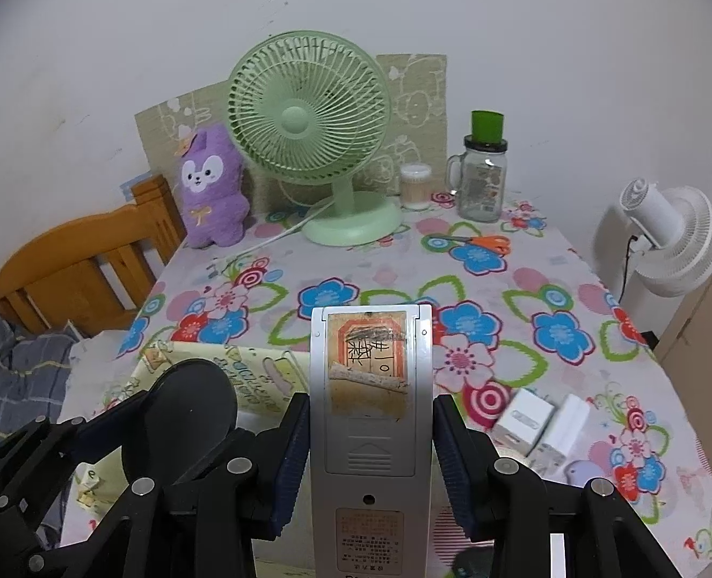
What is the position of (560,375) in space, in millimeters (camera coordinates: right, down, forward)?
(210, 85, 284)

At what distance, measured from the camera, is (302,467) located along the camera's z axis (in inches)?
3.64

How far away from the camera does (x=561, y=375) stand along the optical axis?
28.4cm

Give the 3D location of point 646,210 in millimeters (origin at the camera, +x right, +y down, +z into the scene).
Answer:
(590, -181, 470)

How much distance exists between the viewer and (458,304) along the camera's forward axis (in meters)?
0.382

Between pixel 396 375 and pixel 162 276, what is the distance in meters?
0.557

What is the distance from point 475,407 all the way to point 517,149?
21.65 inches

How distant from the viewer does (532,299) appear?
37.4cm

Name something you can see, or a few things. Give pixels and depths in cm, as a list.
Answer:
- grey remote control (370, 435): 10.2 cm

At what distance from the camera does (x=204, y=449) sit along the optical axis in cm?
11.1

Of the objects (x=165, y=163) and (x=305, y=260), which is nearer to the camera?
(x=305, y=260)

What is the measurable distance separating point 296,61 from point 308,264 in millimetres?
285

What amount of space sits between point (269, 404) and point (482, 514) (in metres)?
0.235

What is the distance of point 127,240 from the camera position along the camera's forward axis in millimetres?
613

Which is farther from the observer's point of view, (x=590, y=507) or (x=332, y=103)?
(x=332, y=103)

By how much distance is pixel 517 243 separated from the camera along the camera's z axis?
0.471 m

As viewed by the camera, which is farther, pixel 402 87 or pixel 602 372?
pixel 402 87

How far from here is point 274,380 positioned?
24.1cm
